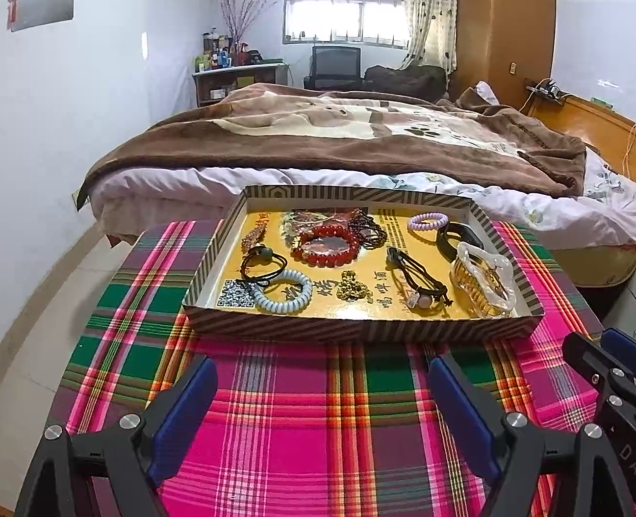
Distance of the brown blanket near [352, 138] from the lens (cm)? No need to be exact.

87 cm.

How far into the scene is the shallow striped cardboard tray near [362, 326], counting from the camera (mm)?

226 mm.

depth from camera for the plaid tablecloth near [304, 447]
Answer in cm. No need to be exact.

17 cm.

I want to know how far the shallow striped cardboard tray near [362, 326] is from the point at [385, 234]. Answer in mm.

167 mm.

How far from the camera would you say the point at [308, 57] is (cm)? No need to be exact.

232 cm.

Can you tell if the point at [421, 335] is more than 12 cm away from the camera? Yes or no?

Yes.

